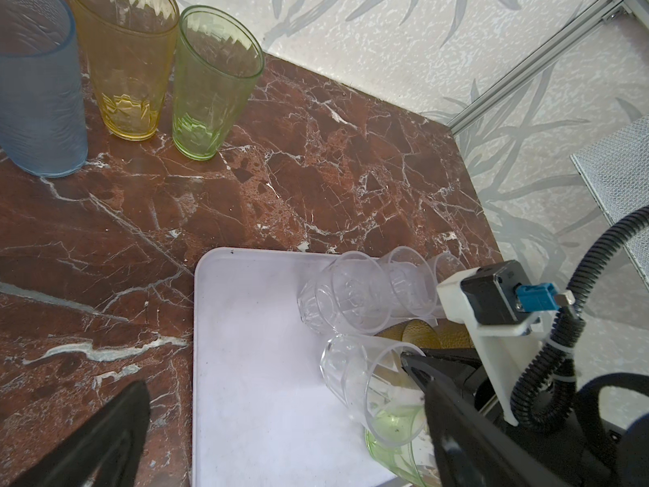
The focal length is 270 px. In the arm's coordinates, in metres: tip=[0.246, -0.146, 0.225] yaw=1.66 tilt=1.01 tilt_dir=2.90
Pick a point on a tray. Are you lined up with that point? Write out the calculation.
Tray: at (276, 433)
Spot straight below the gripper: (183, 393)
Gap right in the picture ≈ 0.098 m
Gap up in the picture ≈ -0.036 m
Picture right, in the arm's axes = (cos(yaw), sin(yaw)) = (cos(1.66), sin(1.66)) = (-0.089, 0.996)
Picture up, in the arm's axes = (-sin(yaw), cos(yaw)) = (-0.996, -0.089)
Move = gap right × picture right + gap up × picture up = 0.098 × (-0.089, 0.996) + (-0.036) × (-0.996, -0.089) = (0.027, 0.101) m
New position = tip + move = (0.246, -0.146) + (0.027, 0.101) = (0.273, -0.045) m
Length of the move = √(0.027² + 0.101²) = 0.105 m
Lined up (within 0.02 m)? 0.105 ≥ 0.02, so no
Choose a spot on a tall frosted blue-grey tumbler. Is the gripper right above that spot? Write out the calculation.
Tall frosted blue-grey tumbler: at (19, 44)
Spot straight below the gripper: (183, 393)
Gap right in the picture ≈ -0.180 m
Gap up in the picture ≈ 0.238 m
Picture right, in the arm's axes = (cos(yaw), sin(yaw)) = (cos(1.66), sin(1.66)) = (-0.089, 0.996)
Picture up, in the arm's axes = (-sin(yaw), cos(yaw)) = (-0.996, -0.089)
Move = gap right × picture right + gap up × picture up = -0.180 × (-0.089, 0.996) + 0.238 × (-0.996, -0.089) = (-0.221, -0.200) m
New position = tip + move = (0.246, -0.146) + (-0.221, -0.200) = (0.025, -0.346) m
Length of the move = √((-0.221)² + (-0.200)²) = 0.298 m
Lined up (within 0.02 m)? 0.298 ≥ 0.02, so no
